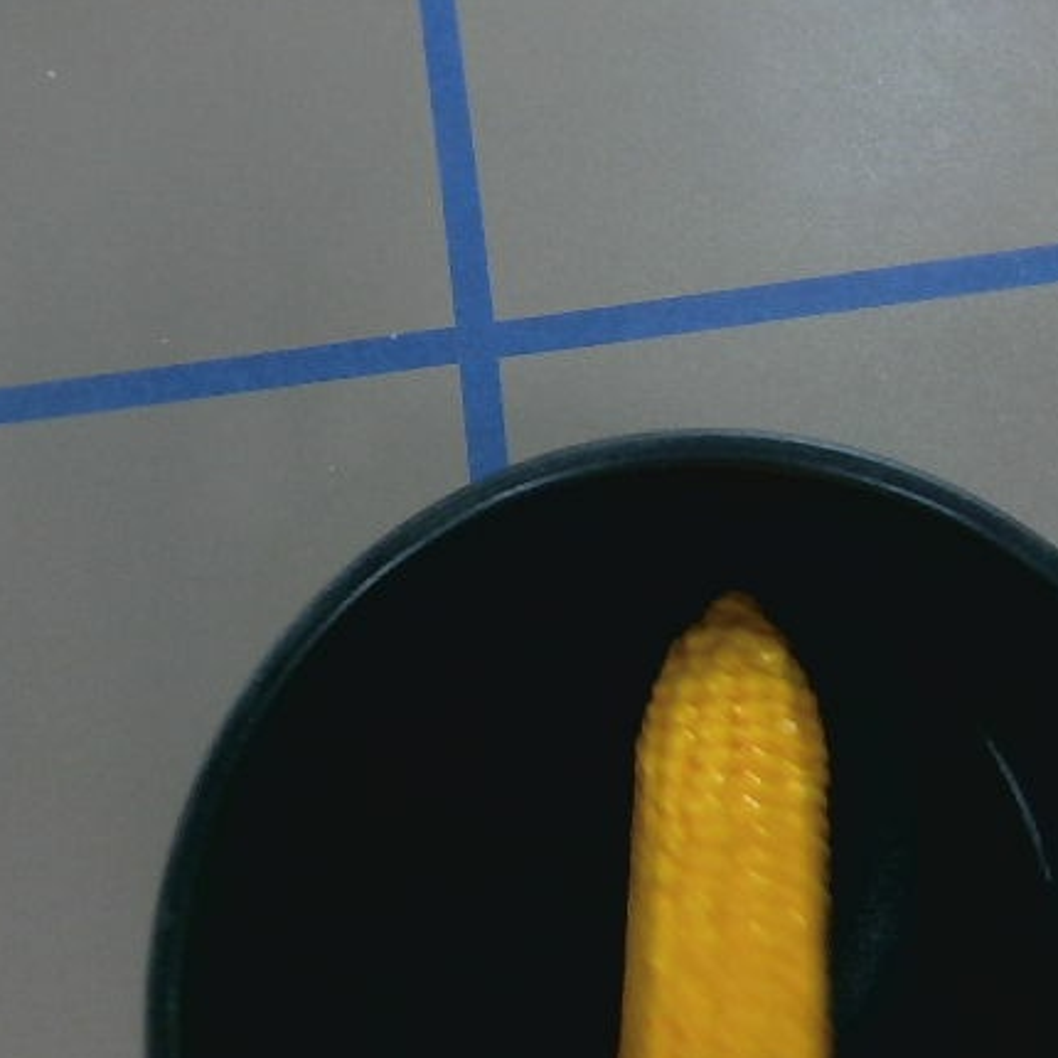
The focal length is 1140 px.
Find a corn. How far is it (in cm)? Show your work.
Position in the image: (727, 1032)
Opposite edges: (633, 852), (825, 852)
Size in the image = 825 − 633 = 192 px
Real size ≈ 3.6 cm
Distance = focal length × real size ÷ size in the image = 1140 × 3.6 ÷ 192 = 21.4 cm
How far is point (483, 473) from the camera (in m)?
0.286
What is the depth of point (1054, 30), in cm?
30.1
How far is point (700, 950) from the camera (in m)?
0.201
